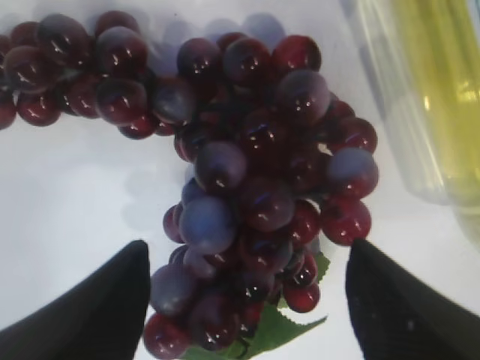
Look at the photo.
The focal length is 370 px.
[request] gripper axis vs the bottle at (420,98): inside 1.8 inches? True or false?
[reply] False.
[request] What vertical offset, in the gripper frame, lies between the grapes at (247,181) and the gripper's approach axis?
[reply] Just 1.0 inches up.
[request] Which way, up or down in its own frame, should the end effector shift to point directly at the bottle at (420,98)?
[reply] Move up.
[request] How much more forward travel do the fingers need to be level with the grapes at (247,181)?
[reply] I'd say 0.5 inches.
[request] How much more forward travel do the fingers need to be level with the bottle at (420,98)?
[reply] 2.8 inches or so.
